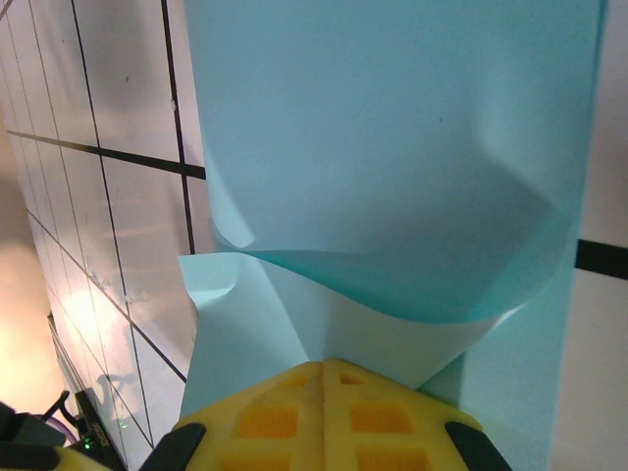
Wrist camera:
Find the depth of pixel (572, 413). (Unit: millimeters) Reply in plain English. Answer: Seen from the camera, pixel (572, 413) lies at a depth of 55 mm.
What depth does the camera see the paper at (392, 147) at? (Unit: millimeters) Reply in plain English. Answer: The paper at (392, 147) is at a depth of 67 mm.
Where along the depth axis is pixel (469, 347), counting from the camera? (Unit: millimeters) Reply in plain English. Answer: Pixel (469, 347) sits 65 mm from the camera.
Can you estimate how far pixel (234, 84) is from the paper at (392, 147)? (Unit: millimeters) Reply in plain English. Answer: The 3D distance between the paper at (392, 147) and pixel (234, 84) comes to 51 mm.
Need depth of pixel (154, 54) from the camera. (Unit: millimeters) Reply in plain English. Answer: Looking through the camera, pixel (154, 54) is about 129 mm away.
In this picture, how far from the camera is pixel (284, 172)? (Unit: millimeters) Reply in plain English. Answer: The depth of pixel (284, 172) is 91 mm.
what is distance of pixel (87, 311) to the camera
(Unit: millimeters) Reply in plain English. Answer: Along the camera's viewing axis, pixel (87, 311) is 340 mm out.
